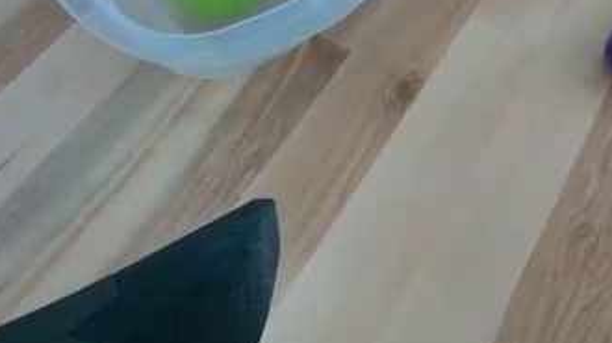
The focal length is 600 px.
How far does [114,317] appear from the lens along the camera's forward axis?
2.75 inches

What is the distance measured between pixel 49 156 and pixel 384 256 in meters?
0.166

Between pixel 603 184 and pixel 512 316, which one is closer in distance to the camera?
pixel 512 316

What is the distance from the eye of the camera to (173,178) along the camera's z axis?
11.85 inches

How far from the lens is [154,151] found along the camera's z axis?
307mm

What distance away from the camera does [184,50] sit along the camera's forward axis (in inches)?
10.61

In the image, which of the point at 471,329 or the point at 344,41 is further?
the point at 344,41

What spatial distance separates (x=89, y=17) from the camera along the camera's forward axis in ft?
0.940

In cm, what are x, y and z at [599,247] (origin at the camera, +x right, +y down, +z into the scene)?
(14.1, 3.8, 27.4)

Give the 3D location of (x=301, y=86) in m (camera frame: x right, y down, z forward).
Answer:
(-0.001, -0.045, 0.317)

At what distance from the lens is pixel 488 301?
0.269 meters

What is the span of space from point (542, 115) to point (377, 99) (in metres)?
0.088

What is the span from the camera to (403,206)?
0.946 feet

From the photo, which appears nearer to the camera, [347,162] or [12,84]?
[347,162]

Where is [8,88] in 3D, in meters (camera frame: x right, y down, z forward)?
(-0.146, -0.043, 0.325)

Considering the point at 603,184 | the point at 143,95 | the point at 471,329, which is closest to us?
the point at 471,329

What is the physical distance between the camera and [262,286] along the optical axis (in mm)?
101

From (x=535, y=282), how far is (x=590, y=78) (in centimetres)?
12.1

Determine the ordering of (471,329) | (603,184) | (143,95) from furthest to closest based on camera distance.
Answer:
(143,95), (603,184), (471,329)

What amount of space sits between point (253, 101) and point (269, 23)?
0.180ft

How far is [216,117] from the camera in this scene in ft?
1.024

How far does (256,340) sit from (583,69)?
0.278m

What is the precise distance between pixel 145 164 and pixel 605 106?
23.8 cm
